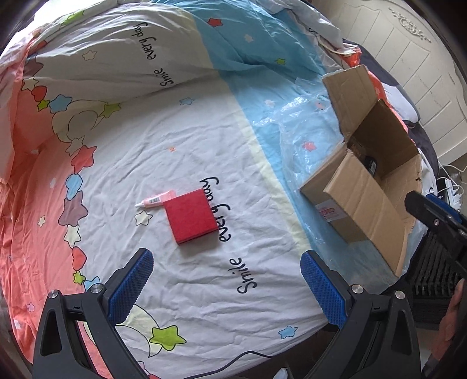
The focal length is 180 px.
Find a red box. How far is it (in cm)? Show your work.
Location: (190, 216)
Opposite edges: (169, 223), (210, 208)
Span in the image = sqrt((210 - 169)**2 + (223 - 208)**2) = 44 px
Physical span ~ 6.6 cm
Depth = focal length * physical span / span in the image = 180 * 6.6 / 44 = 27.0 cm
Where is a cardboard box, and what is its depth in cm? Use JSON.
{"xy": [362, 205], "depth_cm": 14.4}
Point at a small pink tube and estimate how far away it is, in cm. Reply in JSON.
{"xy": [153, 201], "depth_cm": 29.2}
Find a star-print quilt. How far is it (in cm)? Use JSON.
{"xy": [125, 101], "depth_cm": 37.0}
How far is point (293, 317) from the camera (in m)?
0.26
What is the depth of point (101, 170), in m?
0.31
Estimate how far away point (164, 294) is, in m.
0.26
